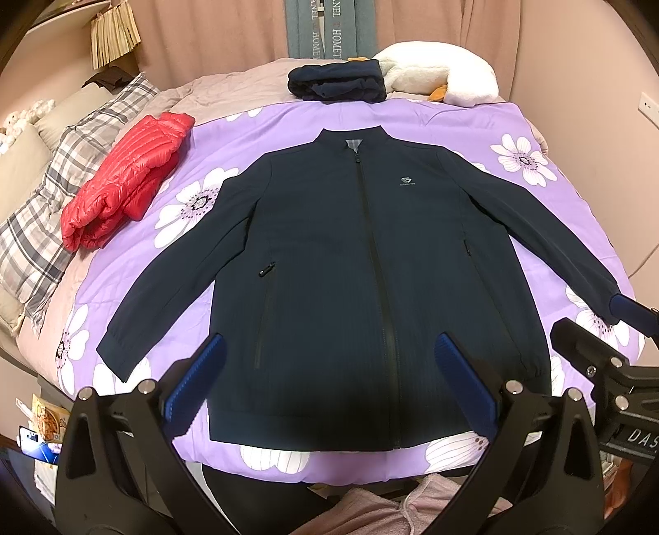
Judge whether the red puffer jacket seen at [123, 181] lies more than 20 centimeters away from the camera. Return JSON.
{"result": true}

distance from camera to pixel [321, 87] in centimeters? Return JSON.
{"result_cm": 62.8}

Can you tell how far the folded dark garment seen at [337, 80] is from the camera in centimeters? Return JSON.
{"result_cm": 61.6}

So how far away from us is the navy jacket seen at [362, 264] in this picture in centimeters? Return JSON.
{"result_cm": 38.4}

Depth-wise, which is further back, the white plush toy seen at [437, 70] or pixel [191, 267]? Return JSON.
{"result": "white plush toy seen at [437, 70]"}

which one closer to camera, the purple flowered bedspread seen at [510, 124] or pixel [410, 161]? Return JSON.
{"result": "pixel [410, 161]"}

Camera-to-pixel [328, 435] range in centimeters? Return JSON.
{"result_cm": 24.6}

